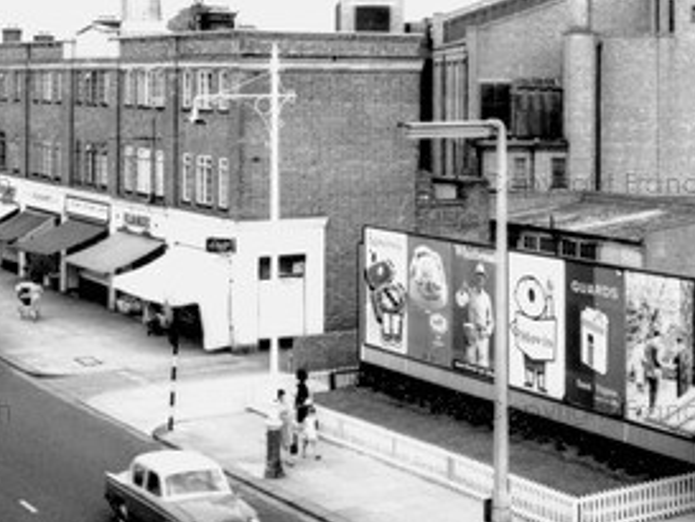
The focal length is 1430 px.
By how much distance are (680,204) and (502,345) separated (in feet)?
63.9

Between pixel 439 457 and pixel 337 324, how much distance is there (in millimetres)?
17943

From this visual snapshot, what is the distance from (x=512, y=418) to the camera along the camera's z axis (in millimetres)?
34755

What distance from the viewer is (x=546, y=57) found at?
55141mm

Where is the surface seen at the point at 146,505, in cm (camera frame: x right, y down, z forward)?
(-357, 432, 2549)

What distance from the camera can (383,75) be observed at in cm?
4885

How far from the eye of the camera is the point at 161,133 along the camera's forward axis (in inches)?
2053

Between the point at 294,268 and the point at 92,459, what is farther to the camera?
the point at 294,268

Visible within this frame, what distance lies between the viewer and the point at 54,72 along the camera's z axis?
63.7 meters

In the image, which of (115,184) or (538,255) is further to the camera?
(115,184)

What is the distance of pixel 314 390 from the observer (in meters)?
40.0

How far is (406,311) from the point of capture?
3788 centimetres

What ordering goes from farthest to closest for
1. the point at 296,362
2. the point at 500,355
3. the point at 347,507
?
the point at 296,362, the point at 347,507, the point at 500,355

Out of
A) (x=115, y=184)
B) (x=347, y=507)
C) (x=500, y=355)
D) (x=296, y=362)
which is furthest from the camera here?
(x=115, y=184)

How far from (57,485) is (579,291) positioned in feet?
39.2

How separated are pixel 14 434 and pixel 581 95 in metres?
26.7

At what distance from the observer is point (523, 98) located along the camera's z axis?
176 ft

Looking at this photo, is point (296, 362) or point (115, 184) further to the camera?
point (115, 184)

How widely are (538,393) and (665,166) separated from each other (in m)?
23.4

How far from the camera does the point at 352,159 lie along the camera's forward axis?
4849 cm

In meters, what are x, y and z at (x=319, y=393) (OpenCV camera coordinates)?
(-0.78, 3.63, 39.62)

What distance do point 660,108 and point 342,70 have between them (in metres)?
13.0

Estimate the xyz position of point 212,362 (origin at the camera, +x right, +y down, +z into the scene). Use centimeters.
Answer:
(-419, 315, 4443)
